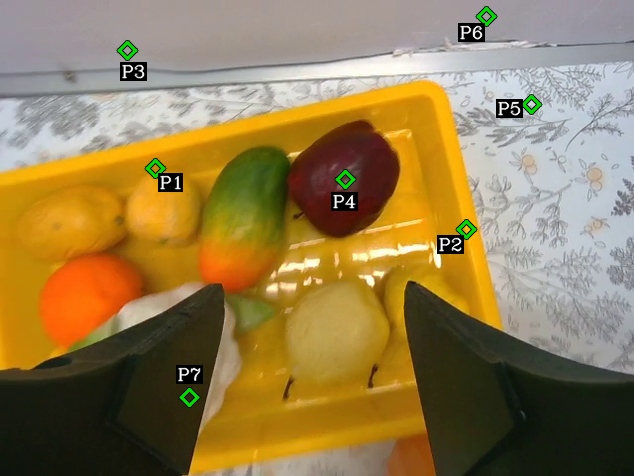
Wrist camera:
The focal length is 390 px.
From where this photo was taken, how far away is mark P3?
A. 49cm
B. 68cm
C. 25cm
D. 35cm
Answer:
D
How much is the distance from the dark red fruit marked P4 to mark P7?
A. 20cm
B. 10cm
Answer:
A
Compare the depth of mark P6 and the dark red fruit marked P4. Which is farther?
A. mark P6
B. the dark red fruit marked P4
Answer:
A
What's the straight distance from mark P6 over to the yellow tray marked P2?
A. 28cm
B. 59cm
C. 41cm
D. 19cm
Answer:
D
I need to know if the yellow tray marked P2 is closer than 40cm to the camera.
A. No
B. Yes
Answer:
B
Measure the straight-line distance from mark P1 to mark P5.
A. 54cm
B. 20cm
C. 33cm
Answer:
C
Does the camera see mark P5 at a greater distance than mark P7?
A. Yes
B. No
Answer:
A
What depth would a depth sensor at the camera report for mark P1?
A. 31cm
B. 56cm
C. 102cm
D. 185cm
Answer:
A
